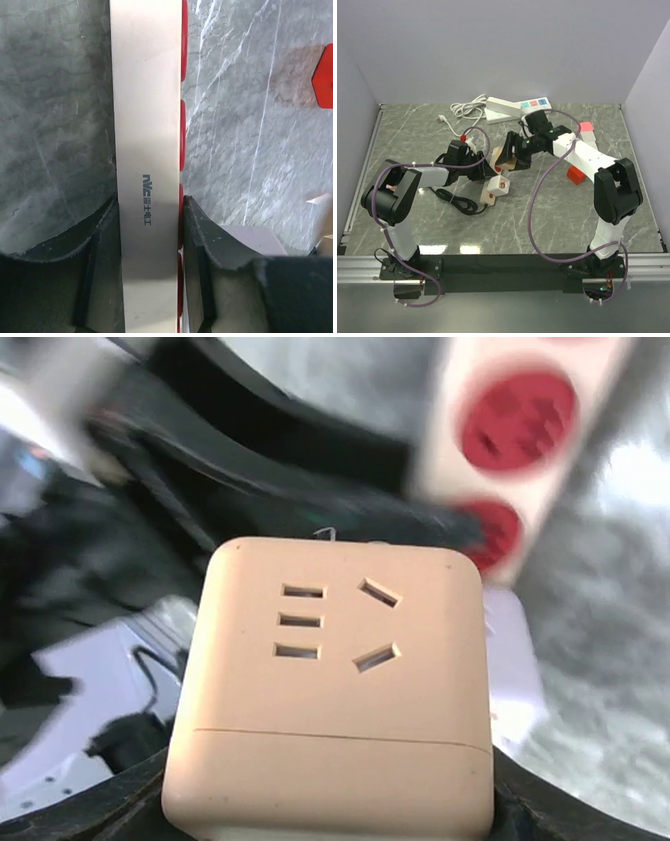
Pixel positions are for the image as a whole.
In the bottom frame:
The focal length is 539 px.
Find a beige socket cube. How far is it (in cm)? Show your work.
Pixel: (333, 700)
Edges: (183, 691), (489, 716)
Size in pixels = √((489 − 183)² + (716 − 691)²) = 307 px
Physical size ≈ 5.4 cm
Distance from the camera = focal length × physical size ÷ size in pixels = 539 × 5.4 ÷ 307 = 9.5 cm
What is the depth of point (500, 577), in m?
0.226
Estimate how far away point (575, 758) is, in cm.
26.5
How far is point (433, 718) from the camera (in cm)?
9.3
